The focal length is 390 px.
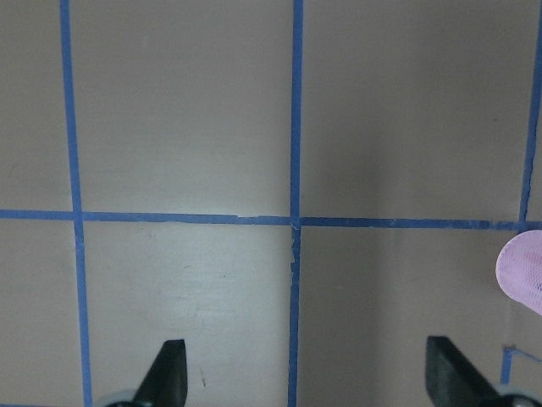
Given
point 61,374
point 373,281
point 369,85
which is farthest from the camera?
point 61,374

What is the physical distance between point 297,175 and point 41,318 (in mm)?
338

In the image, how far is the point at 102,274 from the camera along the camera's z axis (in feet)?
1.457

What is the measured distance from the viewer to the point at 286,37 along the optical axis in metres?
0.402

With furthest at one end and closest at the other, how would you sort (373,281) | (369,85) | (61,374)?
(61,374) > (373,281) > (369,85)

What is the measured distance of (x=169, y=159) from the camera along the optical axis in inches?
16.67

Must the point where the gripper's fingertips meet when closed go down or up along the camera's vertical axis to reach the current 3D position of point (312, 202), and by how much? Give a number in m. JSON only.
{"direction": "up", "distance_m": 0.061}

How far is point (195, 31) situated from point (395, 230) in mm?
297

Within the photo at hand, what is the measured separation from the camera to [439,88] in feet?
1.324

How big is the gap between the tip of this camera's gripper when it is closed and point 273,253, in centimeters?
27.4

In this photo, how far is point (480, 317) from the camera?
17.16 inches

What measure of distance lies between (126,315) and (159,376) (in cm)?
36.6

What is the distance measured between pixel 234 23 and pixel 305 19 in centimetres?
7.3

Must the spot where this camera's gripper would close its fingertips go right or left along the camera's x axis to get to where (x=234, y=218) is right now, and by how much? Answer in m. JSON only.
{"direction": "left", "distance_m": 0.055}

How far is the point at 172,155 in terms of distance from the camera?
1.387 feet

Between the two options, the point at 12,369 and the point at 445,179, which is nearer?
the point at 445,179

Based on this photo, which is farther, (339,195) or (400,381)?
(400,381)

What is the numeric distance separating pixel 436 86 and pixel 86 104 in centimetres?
36.7

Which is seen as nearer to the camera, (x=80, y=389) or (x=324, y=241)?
(x=324, y=241)

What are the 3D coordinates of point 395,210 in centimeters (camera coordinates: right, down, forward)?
(13.2, 0.6, 42.3)

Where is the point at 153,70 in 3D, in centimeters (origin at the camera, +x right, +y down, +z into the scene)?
(-12.5, -14.0, 41.1)

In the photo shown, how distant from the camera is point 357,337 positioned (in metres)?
0.444

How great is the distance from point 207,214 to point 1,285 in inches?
10.06

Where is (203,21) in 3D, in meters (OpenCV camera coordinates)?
(-0.071, -0.188, 0.402)

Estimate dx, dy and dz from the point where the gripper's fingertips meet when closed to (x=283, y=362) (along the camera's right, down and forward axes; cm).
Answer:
(-0.1, 12.3, 29.1)

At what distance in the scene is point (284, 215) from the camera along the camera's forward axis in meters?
0.428

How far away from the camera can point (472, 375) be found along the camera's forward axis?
0.116 m
